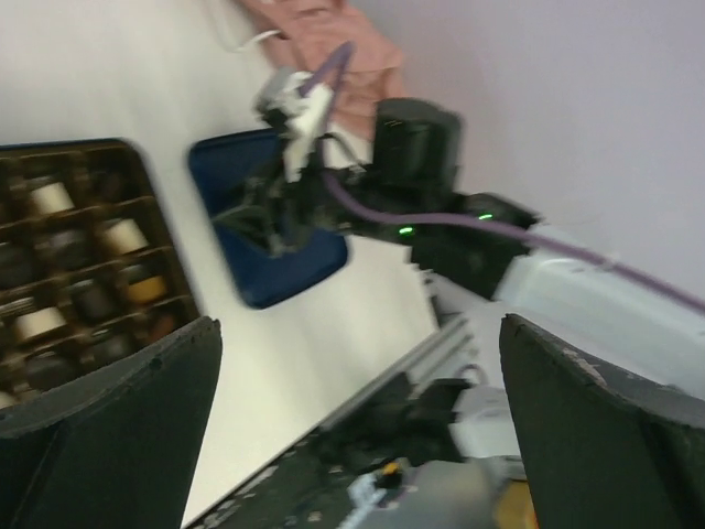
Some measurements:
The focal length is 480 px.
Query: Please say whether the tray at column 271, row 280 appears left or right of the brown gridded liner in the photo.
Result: Right
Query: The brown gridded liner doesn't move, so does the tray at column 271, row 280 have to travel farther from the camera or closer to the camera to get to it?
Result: Closer
